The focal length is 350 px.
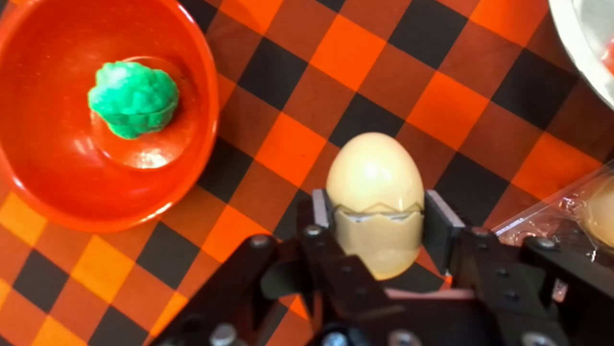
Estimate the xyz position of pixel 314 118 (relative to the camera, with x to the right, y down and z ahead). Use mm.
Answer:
(6, -41, 264)

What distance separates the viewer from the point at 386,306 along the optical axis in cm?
8.4

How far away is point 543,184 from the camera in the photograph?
0.245 m

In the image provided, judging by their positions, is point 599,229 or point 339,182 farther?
point 599,229

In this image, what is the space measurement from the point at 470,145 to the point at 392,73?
0.076 meters

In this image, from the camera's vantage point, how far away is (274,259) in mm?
115

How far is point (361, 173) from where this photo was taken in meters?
0.150

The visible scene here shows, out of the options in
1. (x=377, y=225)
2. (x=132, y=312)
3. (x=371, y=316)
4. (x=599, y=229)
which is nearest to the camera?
(x=371, y=316)

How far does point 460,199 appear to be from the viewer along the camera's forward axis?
25.3 cm

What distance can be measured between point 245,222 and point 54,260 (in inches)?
6.76

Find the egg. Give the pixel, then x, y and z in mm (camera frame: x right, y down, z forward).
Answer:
(374, 173), at (28, 0, 148)

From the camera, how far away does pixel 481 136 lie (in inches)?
9.80

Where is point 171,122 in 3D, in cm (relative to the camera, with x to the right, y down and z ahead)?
(-10.6, -4.0, 27.6)

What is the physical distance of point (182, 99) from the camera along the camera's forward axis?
0.273m

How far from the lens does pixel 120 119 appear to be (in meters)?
0.232

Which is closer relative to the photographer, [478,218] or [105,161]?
[478,218]

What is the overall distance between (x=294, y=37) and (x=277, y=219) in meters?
0.138

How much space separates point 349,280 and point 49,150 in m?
0.268
